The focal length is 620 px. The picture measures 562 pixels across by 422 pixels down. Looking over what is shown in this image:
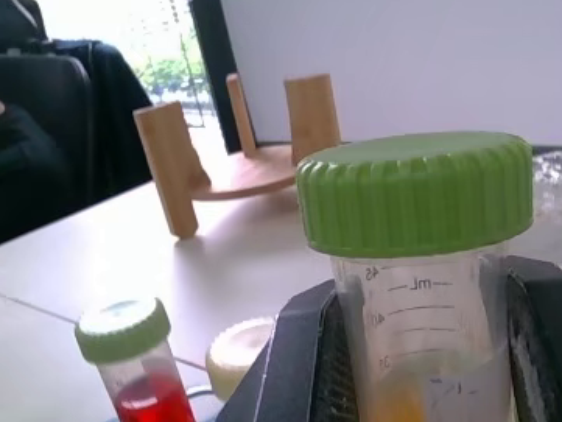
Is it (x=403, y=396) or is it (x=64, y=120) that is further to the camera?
(x=64, y=120)

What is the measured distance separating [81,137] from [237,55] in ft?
1.013

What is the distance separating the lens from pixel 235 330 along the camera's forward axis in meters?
0.206

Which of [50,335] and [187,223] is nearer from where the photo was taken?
[50,335]

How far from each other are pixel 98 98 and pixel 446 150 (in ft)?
3.576

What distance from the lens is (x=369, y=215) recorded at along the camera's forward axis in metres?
0.080

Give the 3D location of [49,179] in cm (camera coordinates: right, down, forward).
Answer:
(-36.0, -4.6, 100.9)

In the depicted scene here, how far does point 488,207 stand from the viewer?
78mm

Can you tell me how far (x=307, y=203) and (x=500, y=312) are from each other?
0.033 metres

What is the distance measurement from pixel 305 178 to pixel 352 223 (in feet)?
0.033

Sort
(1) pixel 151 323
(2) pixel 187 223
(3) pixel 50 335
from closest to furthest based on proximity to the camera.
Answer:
(1) pixel 151 323
(3) pixel 50 335
(2) pixel 187 223

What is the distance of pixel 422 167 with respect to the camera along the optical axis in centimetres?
7.7

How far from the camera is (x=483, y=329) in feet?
0.280

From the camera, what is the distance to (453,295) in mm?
83

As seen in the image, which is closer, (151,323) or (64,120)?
(151,323)

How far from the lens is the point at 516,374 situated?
0.089m

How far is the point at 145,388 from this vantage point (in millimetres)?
241

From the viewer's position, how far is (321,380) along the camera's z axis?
7.5cm

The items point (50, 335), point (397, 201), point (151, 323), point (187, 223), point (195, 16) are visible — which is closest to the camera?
point (397, 201)

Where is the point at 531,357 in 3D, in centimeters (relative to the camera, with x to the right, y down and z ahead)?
(3.2, 1.9, 7.5)

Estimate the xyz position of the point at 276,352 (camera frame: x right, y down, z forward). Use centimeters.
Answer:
(-0.1, 1.9, 8.1)

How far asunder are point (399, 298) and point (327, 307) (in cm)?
1.2

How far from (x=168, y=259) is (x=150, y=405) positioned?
0.350 meters
